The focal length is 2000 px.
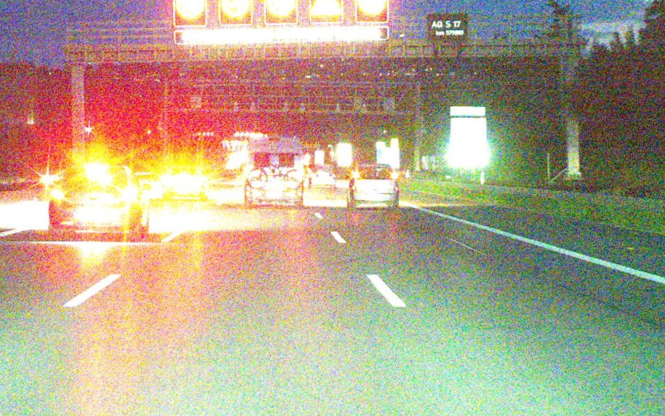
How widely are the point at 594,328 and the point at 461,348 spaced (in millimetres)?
2619

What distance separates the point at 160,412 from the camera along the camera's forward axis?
1202 centimetres

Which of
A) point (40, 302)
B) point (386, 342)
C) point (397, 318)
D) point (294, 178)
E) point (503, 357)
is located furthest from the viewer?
point (294, 178)

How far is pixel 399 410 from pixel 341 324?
657 centimetres

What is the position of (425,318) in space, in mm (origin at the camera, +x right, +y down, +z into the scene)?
(907, 1071, 19473)

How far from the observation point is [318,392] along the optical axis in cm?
1317

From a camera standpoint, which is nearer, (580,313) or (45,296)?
(580,313)

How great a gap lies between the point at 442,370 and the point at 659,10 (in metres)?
61.2

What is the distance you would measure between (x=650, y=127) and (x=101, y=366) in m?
65.3

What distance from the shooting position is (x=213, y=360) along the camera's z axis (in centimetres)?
1534

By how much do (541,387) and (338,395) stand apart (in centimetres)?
153

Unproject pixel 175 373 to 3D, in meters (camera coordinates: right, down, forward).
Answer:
(-1.12, 1.18, 14.24)

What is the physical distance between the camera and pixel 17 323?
18361mm

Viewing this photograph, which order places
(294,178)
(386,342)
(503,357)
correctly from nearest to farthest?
(503,357) < (386,342) < (294,178)

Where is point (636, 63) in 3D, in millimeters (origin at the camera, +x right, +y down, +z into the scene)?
(11998, -5669, 79054)

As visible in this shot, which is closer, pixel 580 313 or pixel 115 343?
pixel 115 343

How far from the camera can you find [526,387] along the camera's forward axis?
1364 centimetres

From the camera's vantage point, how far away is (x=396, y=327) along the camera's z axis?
18.3 m

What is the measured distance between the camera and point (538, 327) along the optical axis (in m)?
18.7

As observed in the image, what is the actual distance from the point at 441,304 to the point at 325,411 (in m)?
9.45

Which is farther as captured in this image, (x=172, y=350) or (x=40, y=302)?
(x=40, y=302)

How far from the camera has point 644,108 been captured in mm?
78783

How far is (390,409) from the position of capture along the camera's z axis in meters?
12.4
